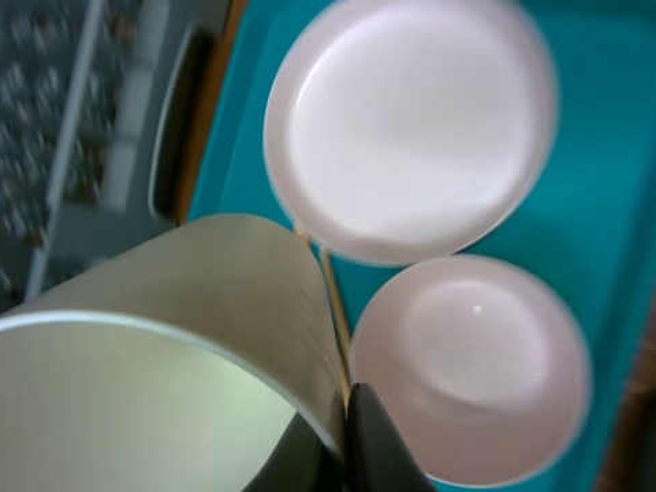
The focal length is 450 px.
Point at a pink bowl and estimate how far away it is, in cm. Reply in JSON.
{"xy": [470, 354], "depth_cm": 26.8}
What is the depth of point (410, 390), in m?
0.273
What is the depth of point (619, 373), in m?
0.240
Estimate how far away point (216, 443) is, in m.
0.128
